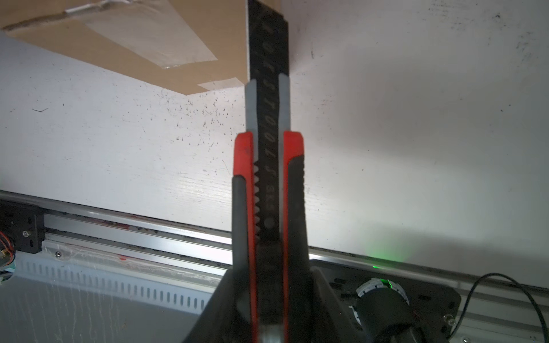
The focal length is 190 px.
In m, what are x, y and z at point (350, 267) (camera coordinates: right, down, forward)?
(0.103, 0.125, 0.258)

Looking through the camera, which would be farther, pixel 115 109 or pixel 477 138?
pixel 115 109

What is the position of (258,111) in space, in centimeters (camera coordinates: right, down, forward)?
(-0.6, -2.1, 7.7)

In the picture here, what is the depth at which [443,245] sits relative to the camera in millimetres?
249

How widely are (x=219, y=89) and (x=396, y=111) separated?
0.709 feet

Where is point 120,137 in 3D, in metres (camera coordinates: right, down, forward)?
(-0.212, -0.041, 0.267)

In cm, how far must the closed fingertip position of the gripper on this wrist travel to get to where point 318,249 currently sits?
19.4

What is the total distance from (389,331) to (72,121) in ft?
1.530

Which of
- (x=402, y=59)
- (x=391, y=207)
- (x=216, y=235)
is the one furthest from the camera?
(x=216, y=235)

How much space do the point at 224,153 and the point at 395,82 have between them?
22.4 cm

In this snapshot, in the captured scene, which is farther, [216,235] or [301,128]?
[216,235]

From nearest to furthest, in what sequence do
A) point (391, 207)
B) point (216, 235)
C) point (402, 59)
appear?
point (402, 59) < point (391, 207) < point (216, 235)

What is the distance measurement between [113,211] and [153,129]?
0.453 feet

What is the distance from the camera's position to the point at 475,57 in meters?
0.213

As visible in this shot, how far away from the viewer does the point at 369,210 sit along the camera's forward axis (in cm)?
25.1

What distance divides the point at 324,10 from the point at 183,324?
456 mm

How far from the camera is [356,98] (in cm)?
23.1

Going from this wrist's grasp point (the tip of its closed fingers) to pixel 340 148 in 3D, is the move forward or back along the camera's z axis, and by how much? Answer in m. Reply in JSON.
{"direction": "forward", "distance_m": 0.148}

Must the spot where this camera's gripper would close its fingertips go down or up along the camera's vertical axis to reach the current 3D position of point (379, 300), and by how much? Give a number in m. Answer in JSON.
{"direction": "down", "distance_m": 0.095}

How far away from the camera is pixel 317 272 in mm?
74

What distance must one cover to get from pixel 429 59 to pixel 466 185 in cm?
14.9

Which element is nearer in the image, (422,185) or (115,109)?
(422,185)

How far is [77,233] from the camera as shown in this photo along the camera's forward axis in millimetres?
300

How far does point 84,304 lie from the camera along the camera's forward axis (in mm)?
315

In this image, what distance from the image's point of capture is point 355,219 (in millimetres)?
254

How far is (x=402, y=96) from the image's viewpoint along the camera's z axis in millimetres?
226

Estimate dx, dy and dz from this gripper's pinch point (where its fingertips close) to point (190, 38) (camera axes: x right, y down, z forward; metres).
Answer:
(-0.048, -0.122, 0.019)
